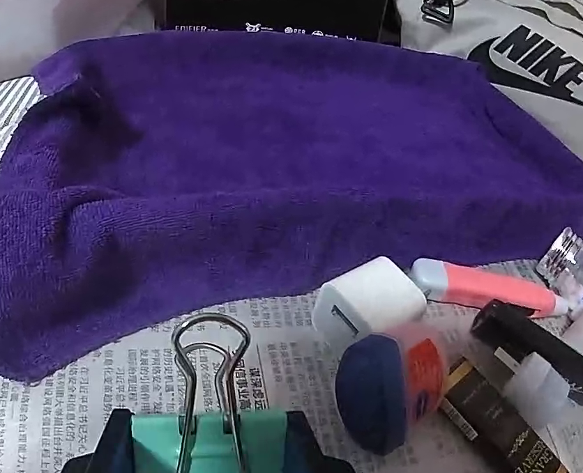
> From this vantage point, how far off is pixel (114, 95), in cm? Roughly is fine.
around 25 cm
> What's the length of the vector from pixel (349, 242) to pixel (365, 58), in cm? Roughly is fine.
around 23 cm
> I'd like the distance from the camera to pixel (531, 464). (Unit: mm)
around 114 mm
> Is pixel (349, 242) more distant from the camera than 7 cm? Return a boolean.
true
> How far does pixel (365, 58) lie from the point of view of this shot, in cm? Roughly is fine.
around 33 cm
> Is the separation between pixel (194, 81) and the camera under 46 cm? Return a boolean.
true
